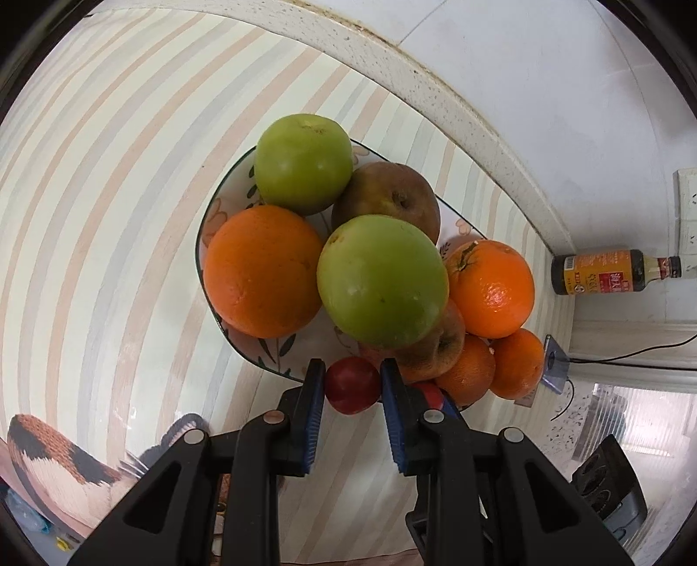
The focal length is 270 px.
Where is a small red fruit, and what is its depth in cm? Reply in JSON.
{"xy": [351, 385], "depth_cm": 10.8}
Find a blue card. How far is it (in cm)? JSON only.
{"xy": [553, 363], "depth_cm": 34.1}
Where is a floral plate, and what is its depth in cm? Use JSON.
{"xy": [209, 226], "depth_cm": 12.3}
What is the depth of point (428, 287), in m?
0.10
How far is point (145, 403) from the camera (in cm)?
12.3
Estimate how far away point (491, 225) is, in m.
0.27
